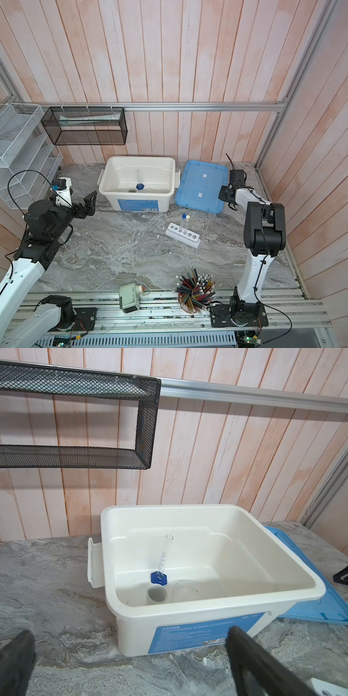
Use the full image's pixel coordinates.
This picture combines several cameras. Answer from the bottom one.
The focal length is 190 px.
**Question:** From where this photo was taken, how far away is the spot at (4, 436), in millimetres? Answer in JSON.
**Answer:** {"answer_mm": 354}

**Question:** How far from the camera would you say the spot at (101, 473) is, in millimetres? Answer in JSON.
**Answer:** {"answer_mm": 487}

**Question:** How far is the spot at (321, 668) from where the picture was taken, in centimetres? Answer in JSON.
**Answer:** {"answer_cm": 43.0}

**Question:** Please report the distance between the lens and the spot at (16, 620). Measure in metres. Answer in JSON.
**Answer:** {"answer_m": 0.320}

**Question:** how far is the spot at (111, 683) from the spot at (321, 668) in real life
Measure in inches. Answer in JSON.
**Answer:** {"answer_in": 15.4}

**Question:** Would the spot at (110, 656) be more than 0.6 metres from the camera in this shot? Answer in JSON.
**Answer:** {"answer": false}

